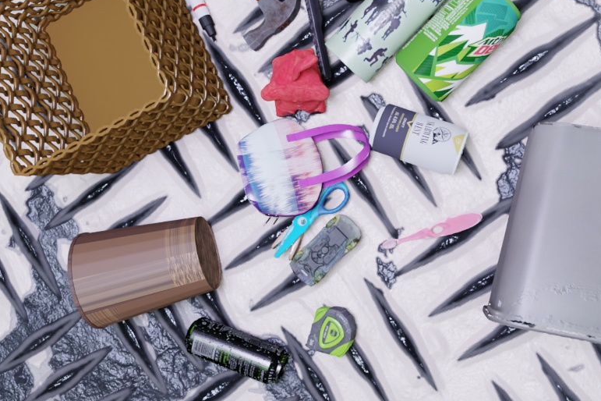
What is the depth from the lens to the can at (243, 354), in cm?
96.6
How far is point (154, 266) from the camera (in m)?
0.90
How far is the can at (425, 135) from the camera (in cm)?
90.4
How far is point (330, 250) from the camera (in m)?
0.93
